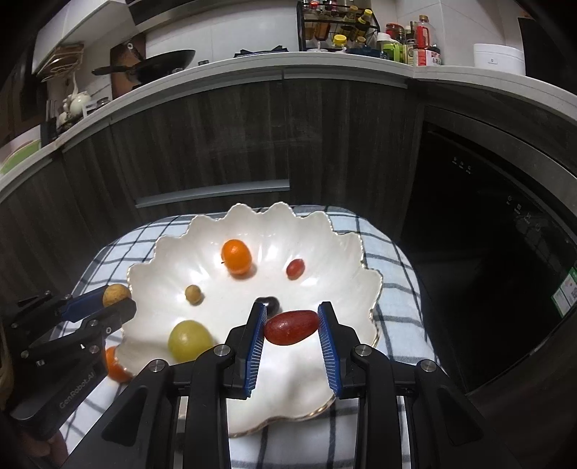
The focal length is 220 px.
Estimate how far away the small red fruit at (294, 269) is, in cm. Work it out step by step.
True size ≈ 2.9 cm
Edge pixels: (287, 277), (303, 260)
Size in pixels = √((303 - 287)² + (277 - 260)²) = 23 px
Depth = focal length × true size / size in pixels = 220 × 2.9 / 23 = 27.7 cm
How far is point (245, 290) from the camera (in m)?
0.277
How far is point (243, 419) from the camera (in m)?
0.130
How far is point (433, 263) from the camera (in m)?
0.565
